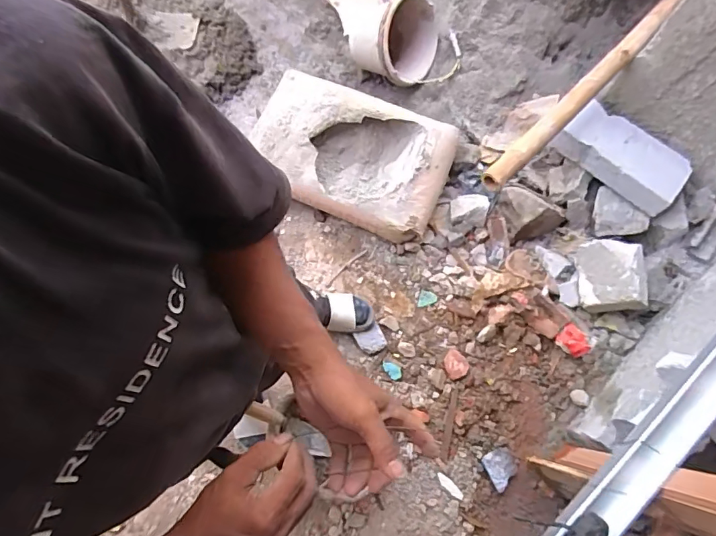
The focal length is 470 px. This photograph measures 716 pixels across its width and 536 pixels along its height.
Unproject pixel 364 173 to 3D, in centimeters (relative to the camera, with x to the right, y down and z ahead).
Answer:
(2.0, -30.4, 152.3)

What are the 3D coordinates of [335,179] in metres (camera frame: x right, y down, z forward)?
(-0.070, -0.280, 1.498)

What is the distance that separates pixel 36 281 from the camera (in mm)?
198

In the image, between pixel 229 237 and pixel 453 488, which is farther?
pixel 453 488

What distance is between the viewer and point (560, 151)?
4.748 feet

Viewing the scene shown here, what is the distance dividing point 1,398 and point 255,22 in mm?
1923

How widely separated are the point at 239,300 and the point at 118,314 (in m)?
0.18

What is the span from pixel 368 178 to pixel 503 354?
676 mm

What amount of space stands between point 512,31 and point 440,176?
0.53m

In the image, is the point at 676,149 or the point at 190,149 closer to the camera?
the point at 190,149

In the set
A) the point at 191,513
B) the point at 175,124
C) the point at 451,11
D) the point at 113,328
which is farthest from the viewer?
the point at 451,11

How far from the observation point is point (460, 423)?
127.0 centimetres

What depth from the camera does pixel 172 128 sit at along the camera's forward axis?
267 mm

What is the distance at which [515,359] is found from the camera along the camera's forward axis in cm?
135.0

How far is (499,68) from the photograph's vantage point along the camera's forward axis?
5.036ft

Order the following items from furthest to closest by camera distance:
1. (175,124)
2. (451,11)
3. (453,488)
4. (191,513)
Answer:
(451,11)
(453,488)
(191,513)
(175,124)

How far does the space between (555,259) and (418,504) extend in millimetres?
800

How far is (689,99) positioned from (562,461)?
1.02 meters

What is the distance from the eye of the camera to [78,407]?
0.24 metres

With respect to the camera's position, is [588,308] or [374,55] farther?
[374,55]

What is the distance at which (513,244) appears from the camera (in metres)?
1.48

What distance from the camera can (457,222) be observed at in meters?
1.47

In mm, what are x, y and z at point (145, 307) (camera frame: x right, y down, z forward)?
(-117, 21, 259)
